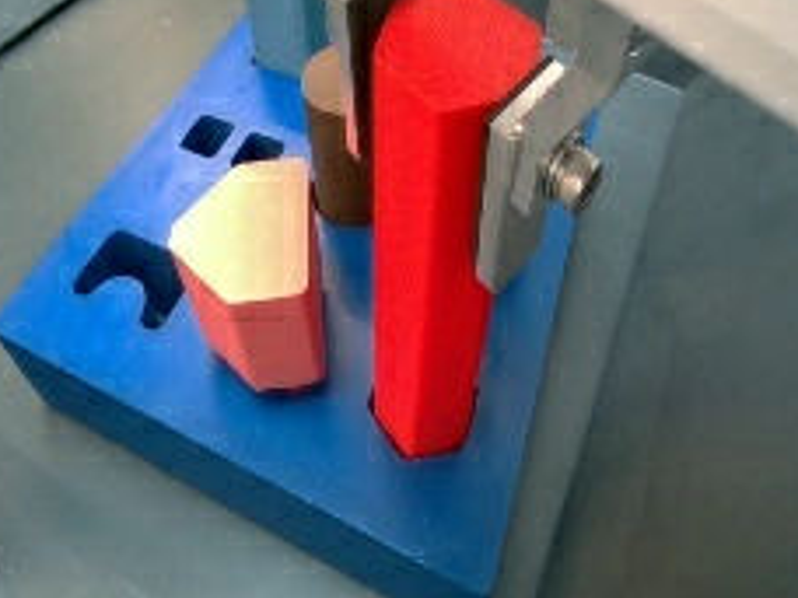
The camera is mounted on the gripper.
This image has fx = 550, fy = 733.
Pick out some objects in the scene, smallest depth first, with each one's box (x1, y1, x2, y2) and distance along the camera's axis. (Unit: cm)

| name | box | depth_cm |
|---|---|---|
| pink block | [168, 157, 326, 392] | 18.6 |
| brown cylinder | [301, 45, 371, 227] | 24.5 |

